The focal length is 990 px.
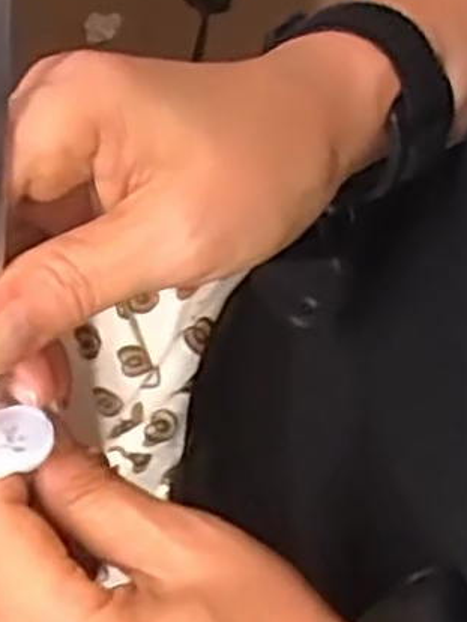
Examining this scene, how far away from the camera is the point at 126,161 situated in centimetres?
23.8

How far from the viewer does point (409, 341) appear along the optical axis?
323 millimetres

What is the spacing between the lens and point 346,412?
0.344m

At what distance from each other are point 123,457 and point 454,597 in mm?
189

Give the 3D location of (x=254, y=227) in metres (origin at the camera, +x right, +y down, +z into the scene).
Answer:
(0.005, -0.021, 0.247)

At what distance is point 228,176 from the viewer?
0.240 meters

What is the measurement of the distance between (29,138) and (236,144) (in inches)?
2.02

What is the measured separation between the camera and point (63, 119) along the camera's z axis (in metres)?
0.227

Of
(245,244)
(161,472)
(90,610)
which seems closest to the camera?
(90,610)

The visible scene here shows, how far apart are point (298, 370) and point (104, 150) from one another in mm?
146

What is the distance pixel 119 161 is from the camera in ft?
0.780

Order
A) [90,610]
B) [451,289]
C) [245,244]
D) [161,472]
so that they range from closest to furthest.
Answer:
1. [90,610]
2. [245,244]
3. [451,289]
4. [161,472]

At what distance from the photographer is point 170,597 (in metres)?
0.238

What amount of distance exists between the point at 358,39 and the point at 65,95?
0.328 feet

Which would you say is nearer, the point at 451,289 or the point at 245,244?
the point at 245,244

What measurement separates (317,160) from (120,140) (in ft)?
0.179

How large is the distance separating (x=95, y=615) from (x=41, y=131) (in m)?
0.108

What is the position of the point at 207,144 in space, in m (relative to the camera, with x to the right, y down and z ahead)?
(-0.006, -0.040, 0.238)

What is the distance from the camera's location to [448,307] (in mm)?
310

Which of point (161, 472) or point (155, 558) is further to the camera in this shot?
point (161, 472)

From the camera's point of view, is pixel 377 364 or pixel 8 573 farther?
pixel 377 364

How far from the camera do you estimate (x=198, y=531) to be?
25.4 centimetres

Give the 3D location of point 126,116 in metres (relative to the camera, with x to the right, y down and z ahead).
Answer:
(-0.025, -0.046, 0.231)
